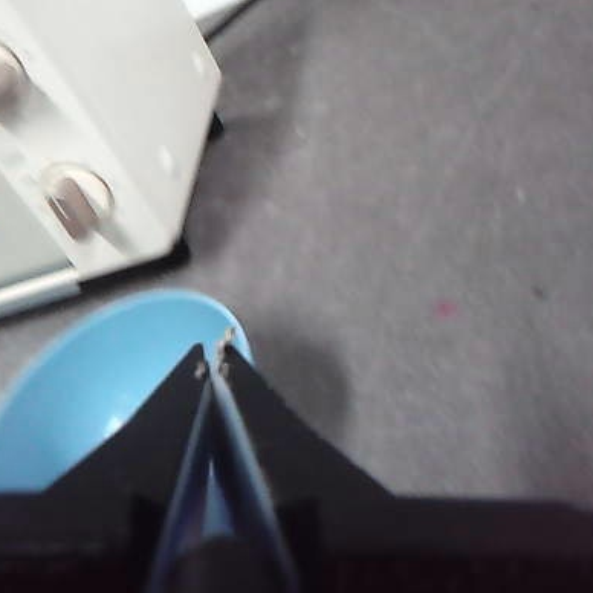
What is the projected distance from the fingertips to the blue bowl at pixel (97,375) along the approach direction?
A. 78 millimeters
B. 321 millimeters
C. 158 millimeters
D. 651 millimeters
C. 158 millimeters
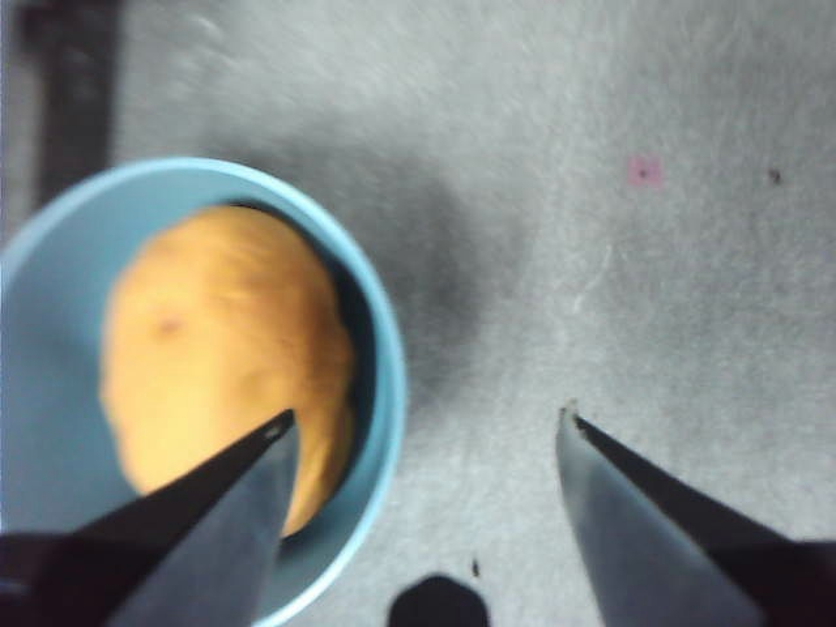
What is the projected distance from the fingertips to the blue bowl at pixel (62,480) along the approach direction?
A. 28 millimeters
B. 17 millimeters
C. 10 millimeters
A. 28 millimeters
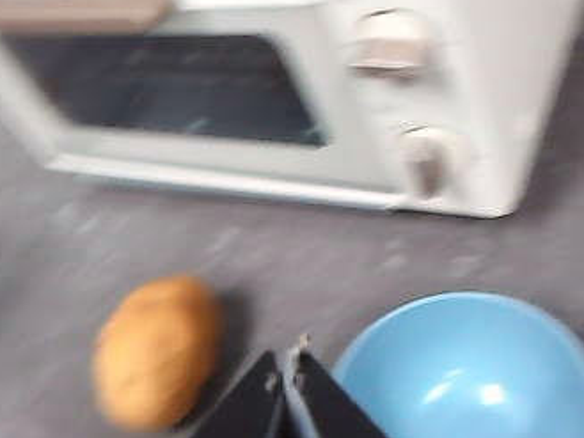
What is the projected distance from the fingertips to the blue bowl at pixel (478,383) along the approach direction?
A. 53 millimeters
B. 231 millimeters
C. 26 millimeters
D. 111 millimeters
B. 231 millimeters
